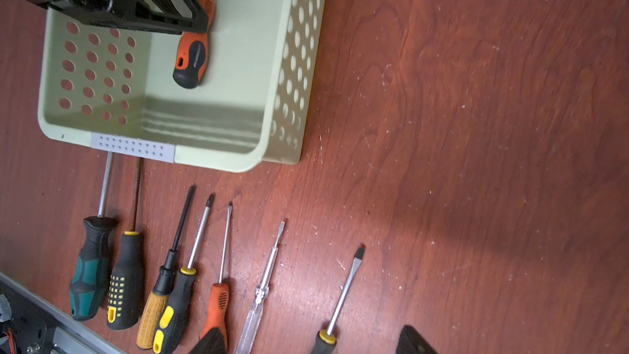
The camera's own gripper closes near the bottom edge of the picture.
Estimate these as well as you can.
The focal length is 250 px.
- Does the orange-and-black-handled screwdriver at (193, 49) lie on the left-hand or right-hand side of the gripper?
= left
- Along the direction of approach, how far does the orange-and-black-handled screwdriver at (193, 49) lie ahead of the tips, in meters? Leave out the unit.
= 0.20
